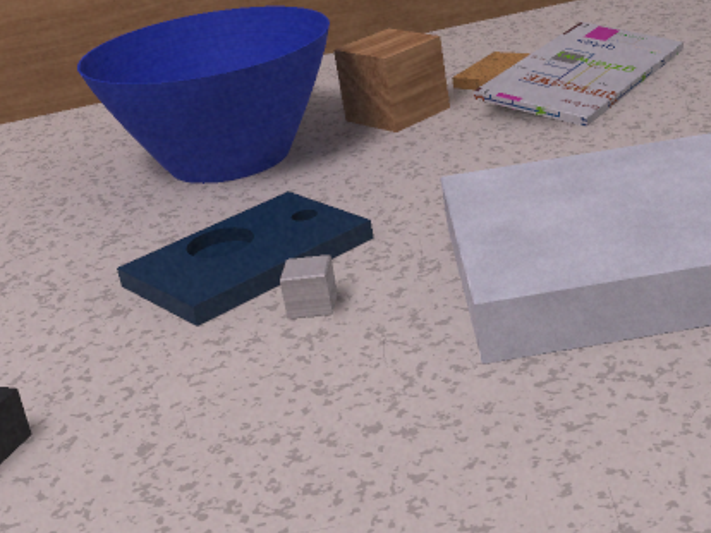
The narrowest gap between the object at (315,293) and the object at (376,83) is 20.9 cm.
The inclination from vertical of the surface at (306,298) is 0°.
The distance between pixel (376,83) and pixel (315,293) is 23.8 cm.
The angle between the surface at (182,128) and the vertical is 27°.
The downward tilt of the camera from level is 26°.
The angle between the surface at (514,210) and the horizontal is 0°.
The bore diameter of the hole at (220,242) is 3.4 cm.
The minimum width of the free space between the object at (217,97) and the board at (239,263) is 5.2 cm.
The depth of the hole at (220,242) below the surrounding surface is 0.8 cm.
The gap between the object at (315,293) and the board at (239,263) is 1.7 cm.
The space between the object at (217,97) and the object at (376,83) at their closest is 1.7 cm.
